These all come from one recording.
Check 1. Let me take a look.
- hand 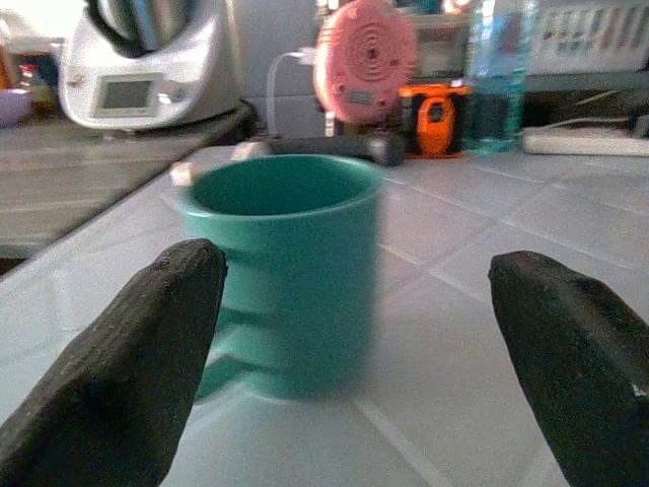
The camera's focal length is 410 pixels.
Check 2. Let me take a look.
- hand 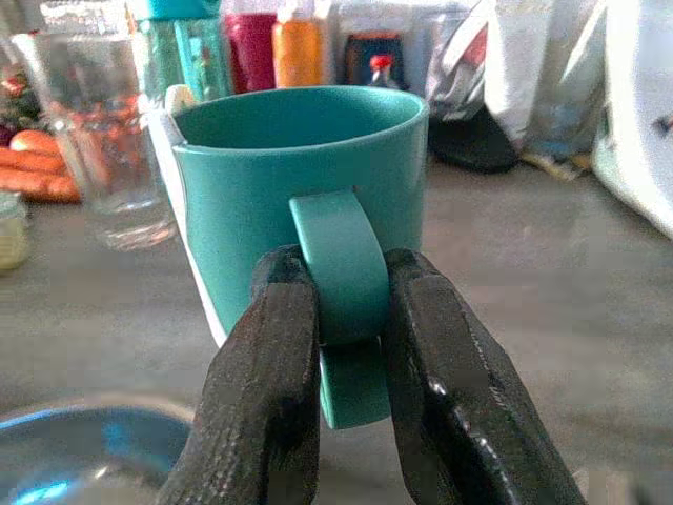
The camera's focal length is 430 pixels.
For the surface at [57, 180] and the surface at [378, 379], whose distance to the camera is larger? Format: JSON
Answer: {"answer": "surface at [57, 180]"}
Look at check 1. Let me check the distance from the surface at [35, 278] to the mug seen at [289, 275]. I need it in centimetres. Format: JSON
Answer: {"answer_cm": 25}
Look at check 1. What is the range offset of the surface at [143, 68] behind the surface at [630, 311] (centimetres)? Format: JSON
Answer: {"answer_cm": 66}
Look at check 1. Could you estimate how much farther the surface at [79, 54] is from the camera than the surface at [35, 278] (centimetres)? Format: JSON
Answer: {"answer_cm": 46}
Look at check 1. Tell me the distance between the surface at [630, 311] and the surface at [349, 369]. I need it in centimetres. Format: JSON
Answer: {"answer_cm": 13}
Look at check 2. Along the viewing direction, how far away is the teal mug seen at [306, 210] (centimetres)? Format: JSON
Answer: {"answer_cm": 9}
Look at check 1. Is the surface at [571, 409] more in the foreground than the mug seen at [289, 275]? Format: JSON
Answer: {"answer": true}
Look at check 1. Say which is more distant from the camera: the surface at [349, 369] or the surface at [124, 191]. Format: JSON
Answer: {"answer": "surface at [124, 191]"}
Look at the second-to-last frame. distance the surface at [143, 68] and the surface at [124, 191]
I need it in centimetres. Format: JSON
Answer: {"answer_cm": 37}
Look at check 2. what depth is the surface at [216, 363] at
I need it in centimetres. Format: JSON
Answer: {"answer_cm": 6}
